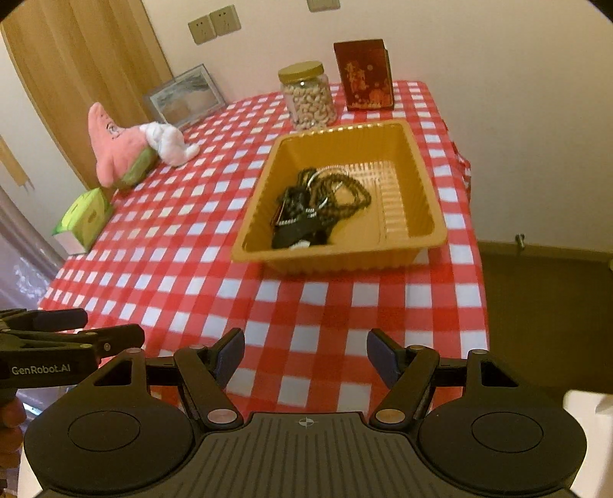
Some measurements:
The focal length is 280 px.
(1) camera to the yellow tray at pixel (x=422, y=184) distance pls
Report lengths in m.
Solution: roughly 0.285m
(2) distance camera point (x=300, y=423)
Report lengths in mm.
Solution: roughly 54mm
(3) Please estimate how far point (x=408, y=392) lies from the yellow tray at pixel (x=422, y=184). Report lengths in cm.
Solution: roughly 26.9cm
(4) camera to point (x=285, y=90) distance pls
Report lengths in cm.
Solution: roughly 49.7cm
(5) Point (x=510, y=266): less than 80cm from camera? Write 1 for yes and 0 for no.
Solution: 0
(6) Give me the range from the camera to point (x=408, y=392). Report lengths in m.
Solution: roughly 0.066m
